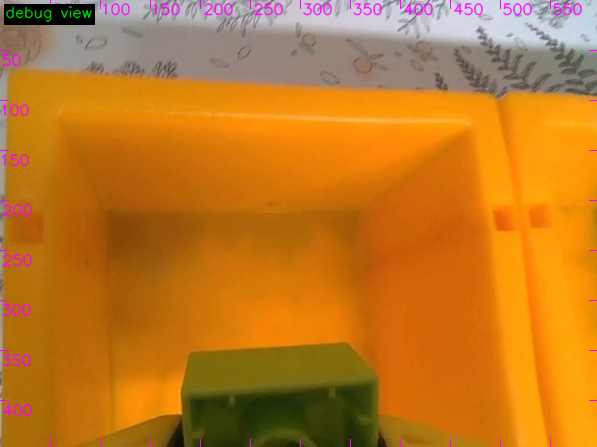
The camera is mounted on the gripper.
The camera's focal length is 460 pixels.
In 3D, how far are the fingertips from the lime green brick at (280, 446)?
0.5 inches
